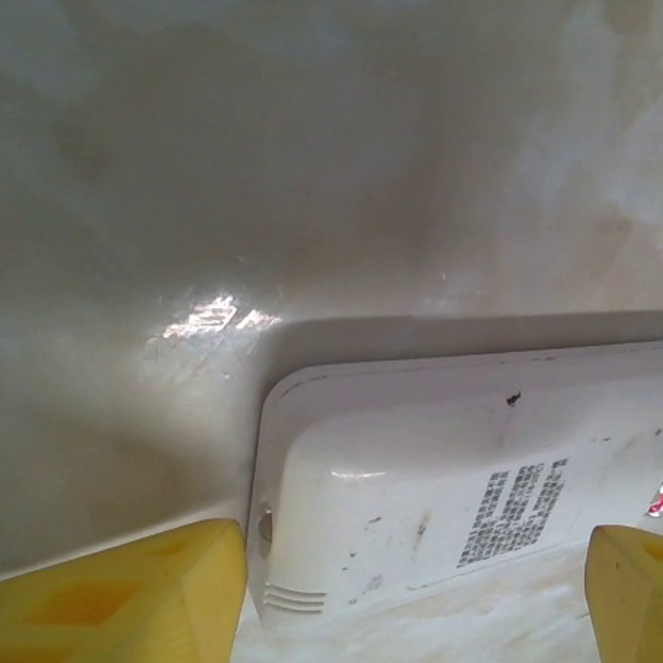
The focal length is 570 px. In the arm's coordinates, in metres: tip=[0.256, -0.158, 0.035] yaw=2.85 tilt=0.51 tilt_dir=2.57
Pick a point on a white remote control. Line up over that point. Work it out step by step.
White remote control: pixel (465, 476)
Going straight down, the gripper lands at: (403, 529)
Offset right in the image ≈ 0.011 m
Offset up in the image ≈ 0.008 m
Image right, in the arm's axes = (cos(yaw), sin(yaw)) = (cos(2.85), sin(2.85)) = (-0.958, 0.287)
Image up, in the arm's axes = (-sin(yaw), cos(yaw)) = (-0.287, -0.958)
Move = offset right × image right + offset up × image up = 0.011 × (-0.958, 0.287) + 0.008 × (-0.287, -0.958) = (-0.013, -0.005) m
Goal = tip + move = (0.256, -0.158) + (-0.013, -0.005) = (0.243, -0.163) m
Distance to move = √((-0.013)² + (-0.005)²) = 0.014 m
Lined up to begin with (within 0.02 m)? 0.014 < 0.02, so yes
